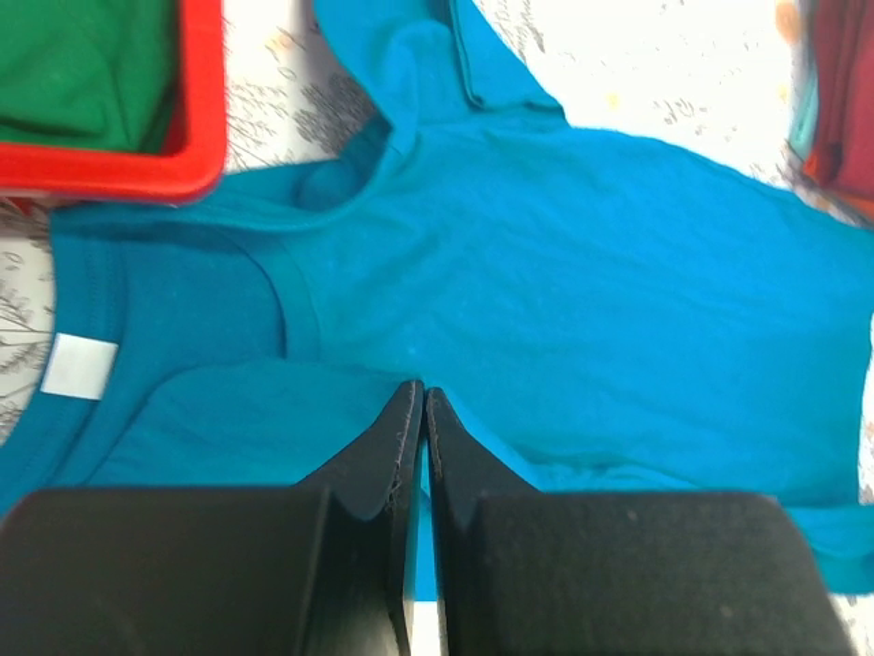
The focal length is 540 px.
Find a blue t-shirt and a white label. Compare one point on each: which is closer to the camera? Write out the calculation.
Blue t-shirt: at (632, 315), depth ≈ 36.8 cm
White label: at (79, 361), depth ≈ 23.0 cm
Comparison: 23.0 < 36.8
Closer to the camera: white label
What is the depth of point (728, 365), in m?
0.408
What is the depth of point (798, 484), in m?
0.439
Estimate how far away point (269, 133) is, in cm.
27.2
